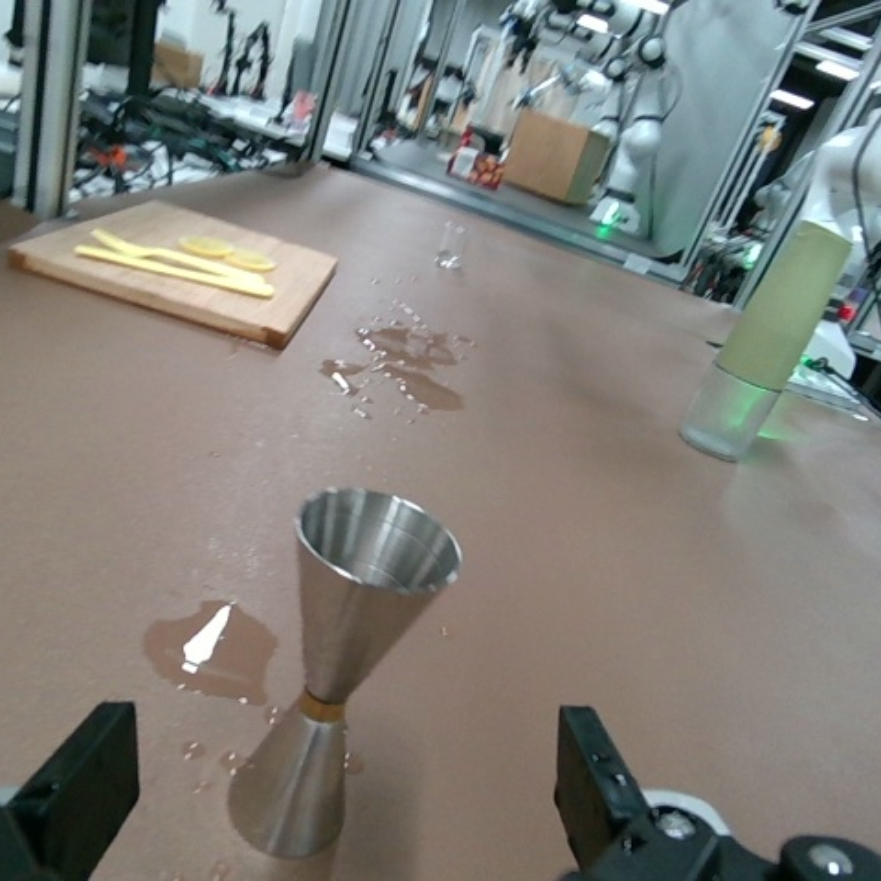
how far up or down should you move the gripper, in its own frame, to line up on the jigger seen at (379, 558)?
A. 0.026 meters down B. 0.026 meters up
B. 0.026 meters up
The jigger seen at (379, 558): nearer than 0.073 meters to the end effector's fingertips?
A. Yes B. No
A. Yes
